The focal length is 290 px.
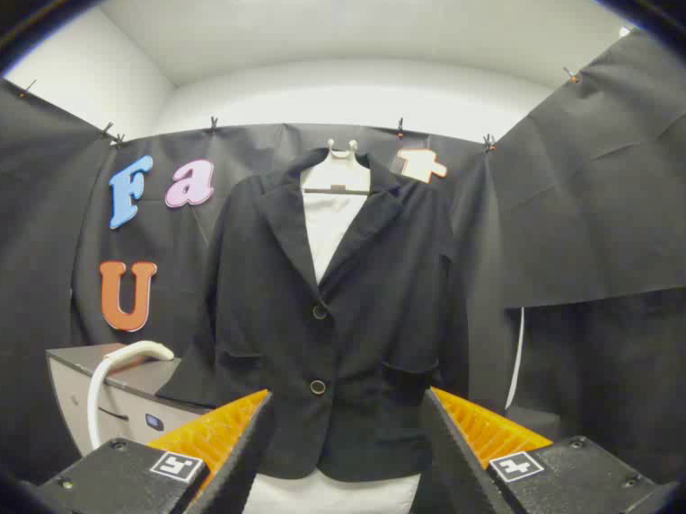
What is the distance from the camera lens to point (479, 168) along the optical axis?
105.6cm

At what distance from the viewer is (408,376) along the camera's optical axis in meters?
0.375

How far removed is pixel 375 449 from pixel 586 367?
61.9cm

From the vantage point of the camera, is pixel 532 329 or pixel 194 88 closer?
pixel 532 329

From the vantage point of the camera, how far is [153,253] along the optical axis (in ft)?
2.853

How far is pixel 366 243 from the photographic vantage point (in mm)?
441

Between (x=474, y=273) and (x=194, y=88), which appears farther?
(x=194, y=88)

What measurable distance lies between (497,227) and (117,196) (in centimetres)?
151.8

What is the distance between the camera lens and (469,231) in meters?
1.012

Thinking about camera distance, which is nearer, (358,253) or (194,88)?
(358,253)

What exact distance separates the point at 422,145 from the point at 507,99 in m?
0.841

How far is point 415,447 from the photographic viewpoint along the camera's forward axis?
0.322m

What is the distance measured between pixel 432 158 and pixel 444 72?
879mm

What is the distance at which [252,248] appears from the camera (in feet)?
1.459

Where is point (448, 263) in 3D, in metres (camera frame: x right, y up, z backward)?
(0.173, -0.010, -0.454)

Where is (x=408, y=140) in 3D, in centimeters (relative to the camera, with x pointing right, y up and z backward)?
(26.2, 56.1, -108.9)

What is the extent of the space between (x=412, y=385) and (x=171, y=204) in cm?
101.2

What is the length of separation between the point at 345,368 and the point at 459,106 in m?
1.470

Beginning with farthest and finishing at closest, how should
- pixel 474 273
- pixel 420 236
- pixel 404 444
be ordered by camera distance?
pixel 474 273 > pixel 420 236 > pixel 404 444

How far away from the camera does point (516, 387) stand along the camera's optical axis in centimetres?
78.0

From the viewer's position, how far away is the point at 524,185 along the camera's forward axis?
79.2 centimetres

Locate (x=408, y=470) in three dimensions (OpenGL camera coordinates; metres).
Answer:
(0.095, -0.358, -0.302)

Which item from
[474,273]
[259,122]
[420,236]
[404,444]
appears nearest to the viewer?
[404,444]
